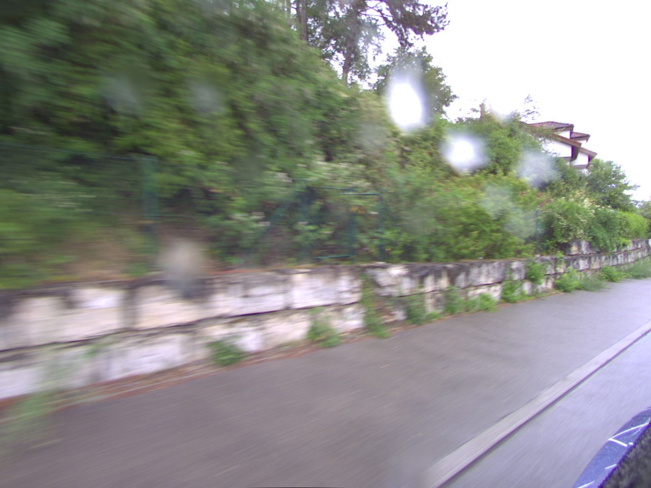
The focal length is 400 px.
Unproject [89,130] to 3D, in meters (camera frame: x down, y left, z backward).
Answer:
(-1.48, 3.18, -5.22)

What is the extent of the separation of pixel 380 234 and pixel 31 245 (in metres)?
5.25

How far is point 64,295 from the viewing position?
11.0 feet

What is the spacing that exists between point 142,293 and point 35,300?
89cm

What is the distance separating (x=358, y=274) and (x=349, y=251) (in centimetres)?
49

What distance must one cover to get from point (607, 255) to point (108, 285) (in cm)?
1748

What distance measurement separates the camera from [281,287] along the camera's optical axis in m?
5.06

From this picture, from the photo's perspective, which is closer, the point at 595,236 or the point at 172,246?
the point at 172,246

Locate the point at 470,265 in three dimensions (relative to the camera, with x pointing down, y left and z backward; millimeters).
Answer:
(426, -2944, -8456)

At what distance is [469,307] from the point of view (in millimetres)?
8082

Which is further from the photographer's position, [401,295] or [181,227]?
[401,295]

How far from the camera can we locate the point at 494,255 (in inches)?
404

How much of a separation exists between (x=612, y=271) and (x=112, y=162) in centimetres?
1671

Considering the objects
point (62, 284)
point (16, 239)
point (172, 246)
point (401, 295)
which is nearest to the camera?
point (62, 284)

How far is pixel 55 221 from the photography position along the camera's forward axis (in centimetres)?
426

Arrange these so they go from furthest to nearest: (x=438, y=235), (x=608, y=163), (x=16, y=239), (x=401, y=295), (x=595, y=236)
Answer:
1. (x=608, y=163)
2. (x=595, y=236)
3. (x=438, y=235)
4. (x=401, y=295)
5. (x=16, y=239)

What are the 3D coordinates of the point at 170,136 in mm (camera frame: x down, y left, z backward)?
(-1379, 2072, -5255)

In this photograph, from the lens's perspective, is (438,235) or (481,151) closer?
(438,235)

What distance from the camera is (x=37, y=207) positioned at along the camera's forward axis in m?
3.51

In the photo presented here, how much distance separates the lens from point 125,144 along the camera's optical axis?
5005mm

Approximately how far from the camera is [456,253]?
9.64 meters

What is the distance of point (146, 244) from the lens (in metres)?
4.95

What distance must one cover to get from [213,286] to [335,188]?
10.7 ft
